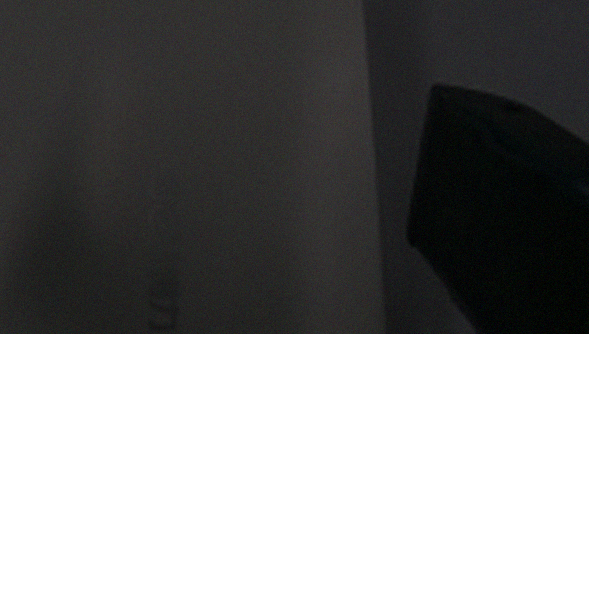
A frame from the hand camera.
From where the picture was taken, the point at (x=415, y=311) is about 0.131 m away.
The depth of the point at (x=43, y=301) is 0.108 m.
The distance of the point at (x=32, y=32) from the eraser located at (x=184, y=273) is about 0.048 m.
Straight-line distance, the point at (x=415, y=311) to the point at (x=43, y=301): 0.062 m.
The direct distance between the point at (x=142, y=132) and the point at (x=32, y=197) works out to 0.020 m.
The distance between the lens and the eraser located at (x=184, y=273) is 0.109 m.
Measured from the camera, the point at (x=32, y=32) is 0.119 m away.
